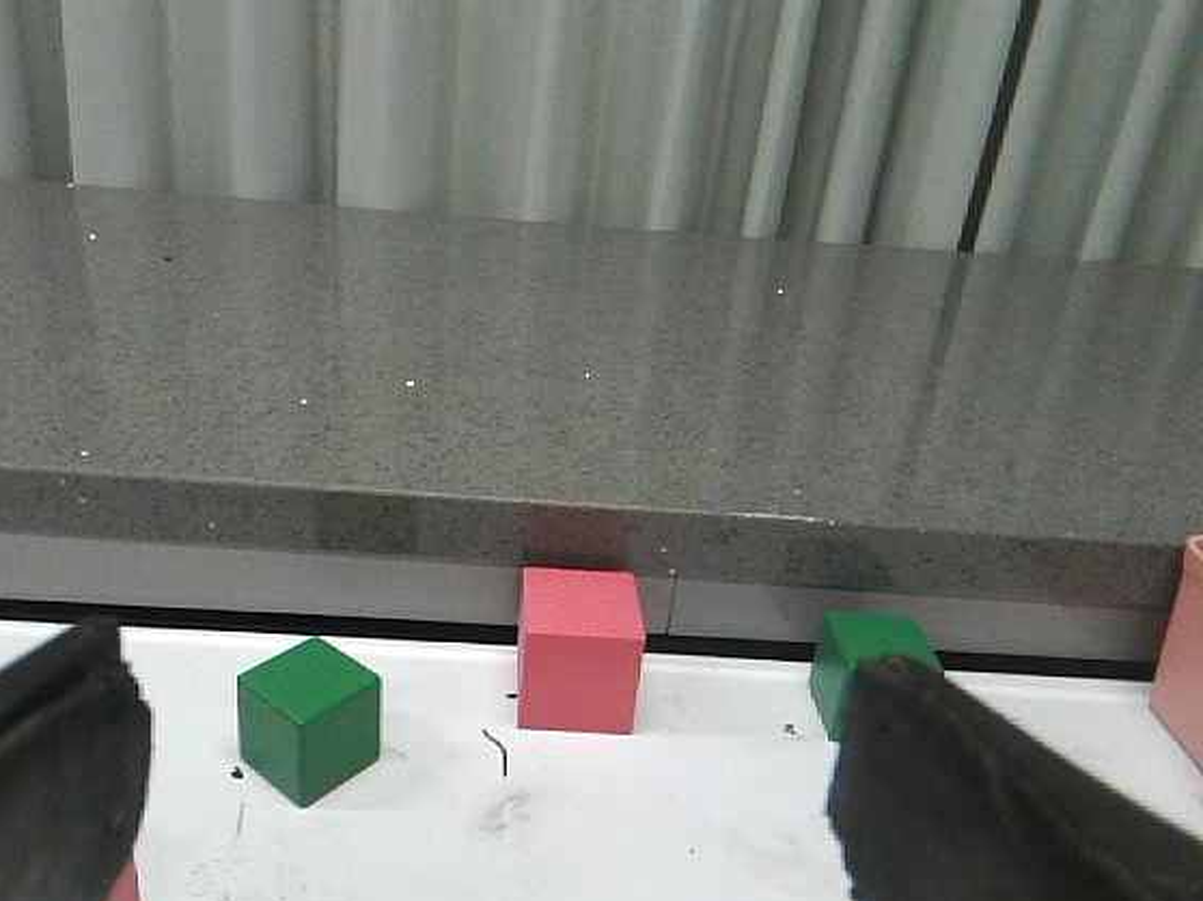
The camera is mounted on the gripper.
<question>For a 5 inches opening, is the pink cube near (583, 636) narrow enough?
1. Yes
2. No</question>
<answer>1</answer>
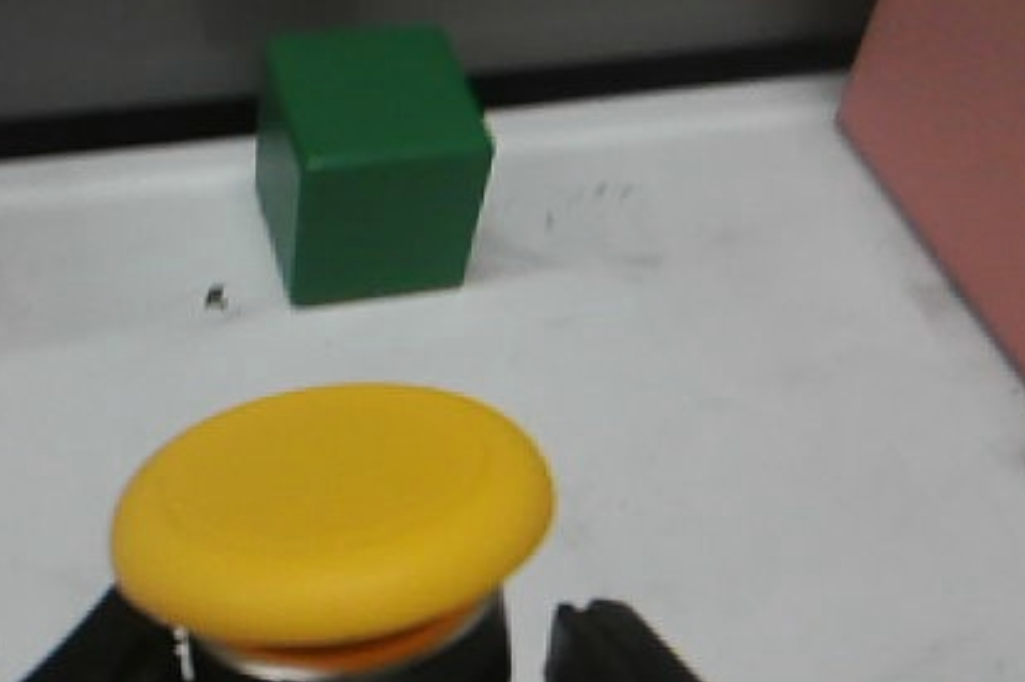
<question>For a 0.9 inches opening, is the yellow cap narrow enough?
1. Yes
2. No</question>
<answer>2</answer>
